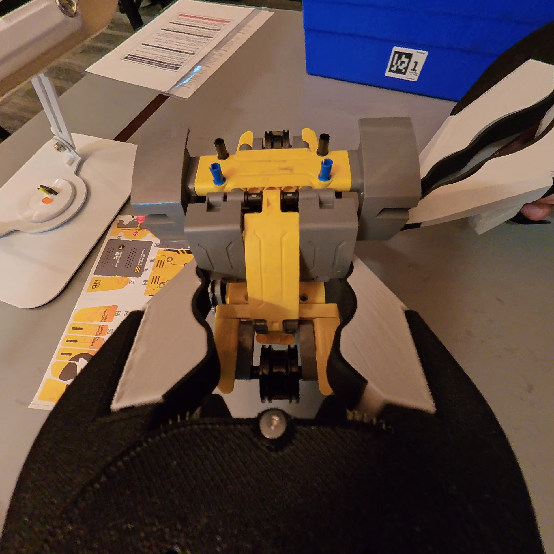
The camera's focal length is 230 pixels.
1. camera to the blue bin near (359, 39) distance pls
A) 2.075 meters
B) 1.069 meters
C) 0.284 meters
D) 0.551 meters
C) 0.284 meters
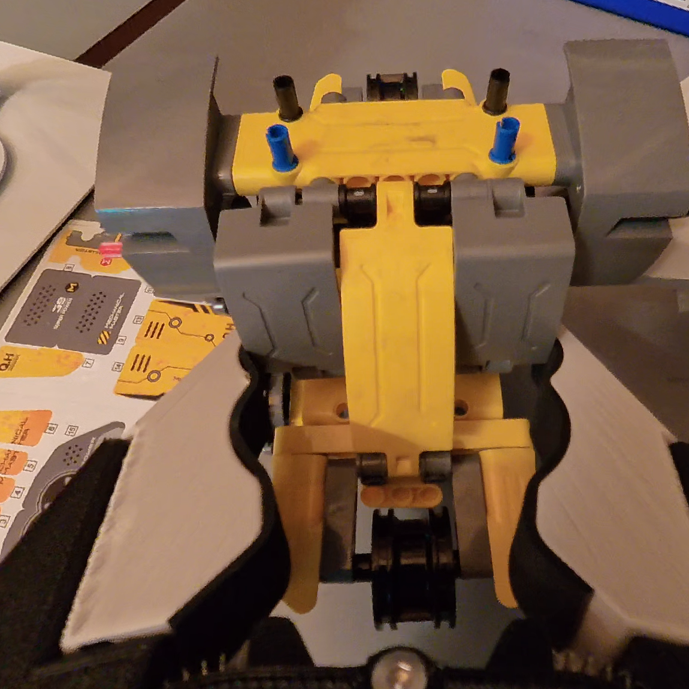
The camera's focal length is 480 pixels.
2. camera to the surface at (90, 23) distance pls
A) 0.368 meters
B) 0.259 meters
A) 0.368 meters
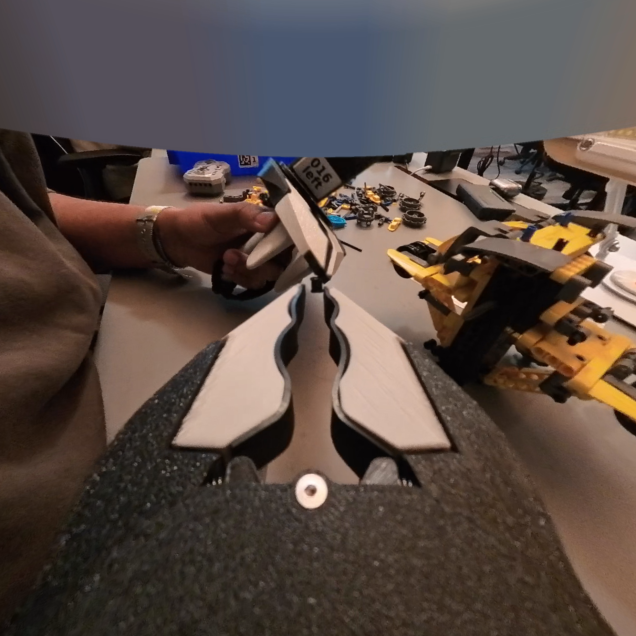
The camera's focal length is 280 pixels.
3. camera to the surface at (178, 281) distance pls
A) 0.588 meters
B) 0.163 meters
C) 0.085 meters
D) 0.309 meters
D) 0.309 meters
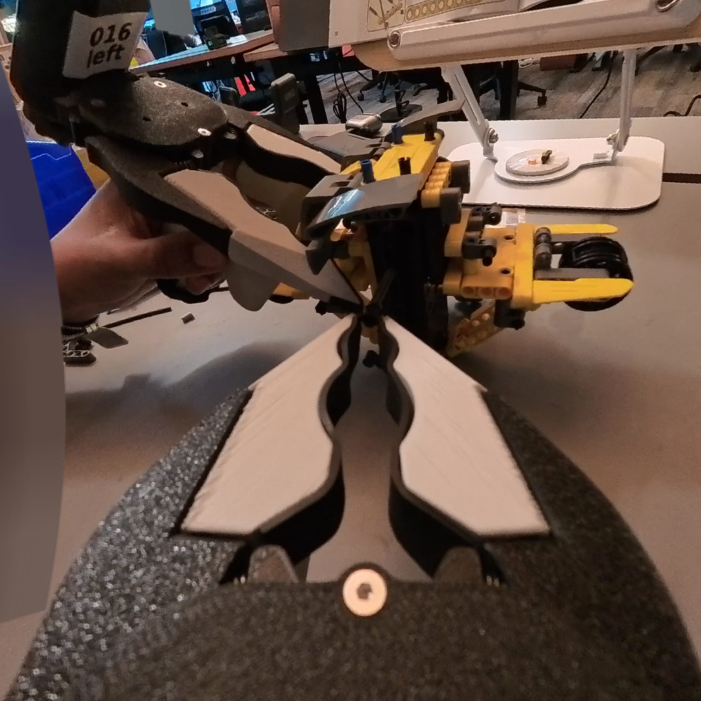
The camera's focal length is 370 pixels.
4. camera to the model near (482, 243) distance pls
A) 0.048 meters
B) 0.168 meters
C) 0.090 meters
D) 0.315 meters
B) 0.168 meters
